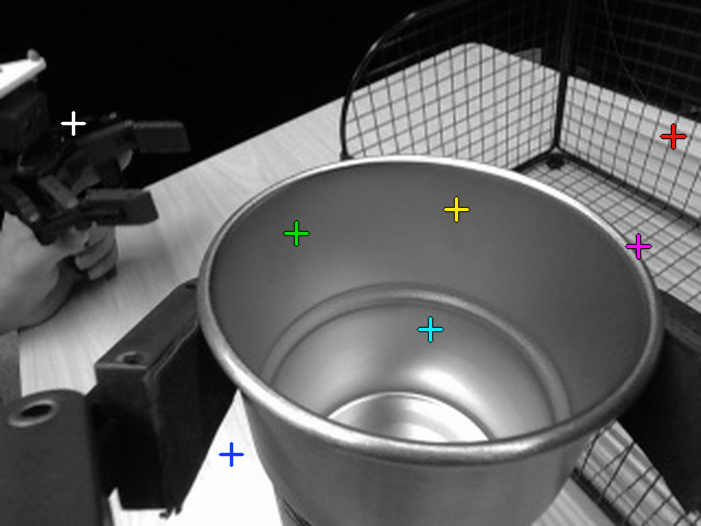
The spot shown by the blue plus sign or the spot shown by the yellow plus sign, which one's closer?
the spot shown by the yellow plus sign
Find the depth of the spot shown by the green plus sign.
100 mm
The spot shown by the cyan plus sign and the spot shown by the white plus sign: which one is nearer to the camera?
the spot shown by the cyan plus sign
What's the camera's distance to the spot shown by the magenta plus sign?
339 mm
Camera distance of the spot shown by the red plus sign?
410 mm
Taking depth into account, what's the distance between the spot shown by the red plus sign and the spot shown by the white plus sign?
503 mm
